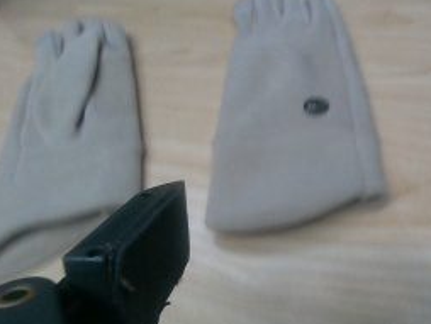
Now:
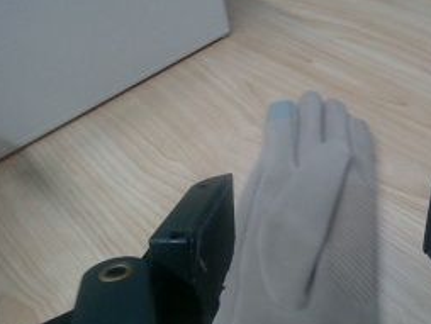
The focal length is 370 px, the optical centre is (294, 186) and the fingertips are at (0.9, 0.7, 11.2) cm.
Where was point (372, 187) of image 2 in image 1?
[129, 59]
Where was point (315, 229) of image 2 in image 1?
[79, 85]
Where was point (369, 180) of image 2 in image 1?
[124, 54]
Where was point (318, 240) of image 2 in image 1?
[82, 91]
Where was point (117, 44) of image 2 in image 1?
out of view
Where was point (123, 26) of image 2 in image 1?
out of view
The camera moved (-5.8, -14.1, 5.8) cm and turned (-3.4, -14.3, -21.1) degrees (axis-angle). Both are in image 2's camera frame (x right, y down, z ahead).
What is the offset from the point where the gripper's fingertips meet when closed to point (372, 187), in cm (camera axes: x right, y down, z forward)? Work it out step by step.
Same point in image 1: (129, 59)
Lens distortion: small
Without the rotation = (129, 59) rotated by (3.4, 14.3, 21.1) degrees = (283, 9)
Shift in y = 9 - 187 = -178 px
Pixels from centre = 9 - 186 = -177 px
Depth = (focal length * move down - pixels from centre * move ahead) / shift = (370 * (-14.1) - (-177) * 5.8) / (-178) = (-5217 - (-1026.6)) / (-178) = -4190.4 / (-178) = 23.5 cm
Right of the camera = (x - centre x) * depth / focal length = (372 - 294) * 23.5 / 370 = 5.0 cm
Down from the camera = (y - centre y) * depth / focal length = (187 - 186) * 23.5 / 370 = 0.1 cm
Offset = (right, down, depth) - fingertips = (5.0, 0.1, 23.5) - (0.9, 0.7, 11.2) = (4.1, -0.6, 12.3) cm
Would closing now pinch that exact spot? no
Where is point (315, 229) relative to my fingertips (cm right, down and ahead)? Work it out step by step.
Same point in image 1: (79, 85)
Lens distortion: small
Without the rotation = (79, 85) rotated by (3.4, 14.3, 21.1) degrees = (233, 21)
Shift in y = 21 - 229 = -208 px
Pixels from centre = 21 - 186 = -165 px
Depth = (focal length * move down - pixels from centre * move ahead) / shift = (370 * (-14.1) - (-165) * 5.8) / (-208) = (-5217 - (-957)) / (-208) = -4260 / (-208) = 20.5 cm
Right of the camera = (x - centre x) * depth / focal length = (315 - 294) * 20.5 / 370 = 1.2 cm
Down from the camera = (y - centre y) * depth / focal length = (229 - 186) * 20.5 / 370 = 2.4 cm
Offset = (right, down, depth) - fingertips = (1.2, 2.4, 20.5) - (0.9, 0.7, 11.2) = (0.3, 1.7, 9.3) cm
Would closing now pinch that exact spot? no
